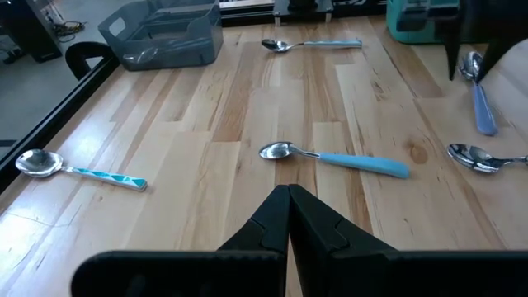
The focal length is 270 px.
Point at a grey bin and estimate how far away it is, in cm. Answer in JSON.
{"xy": [162, 30], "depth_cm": 59.0}
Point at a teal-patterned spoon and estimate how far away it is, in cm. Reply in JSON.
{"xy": [78, 168], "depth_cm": 32.5}
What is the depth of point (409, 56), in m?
0.43
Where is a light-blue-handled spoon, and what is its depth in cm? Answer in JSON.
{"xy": [335, 157], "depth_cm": 28.3}
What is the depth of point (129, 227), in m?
0.26
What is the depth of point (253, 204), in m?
0.26
